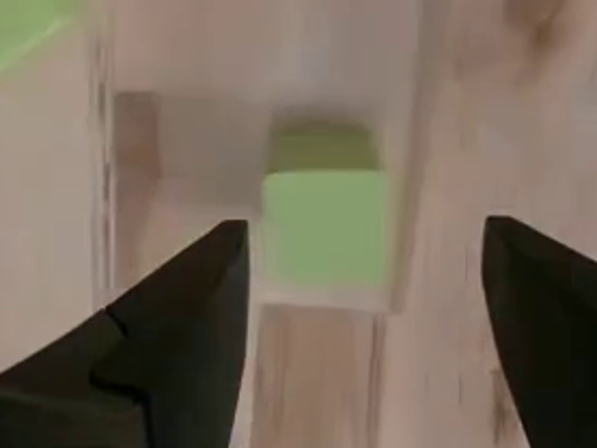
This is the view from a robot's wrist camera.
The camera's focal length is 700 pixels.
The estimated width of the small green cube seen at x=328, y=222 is 3.0 centimetres.
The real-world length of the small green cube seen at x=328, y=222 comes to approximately 4.2 centimetres.
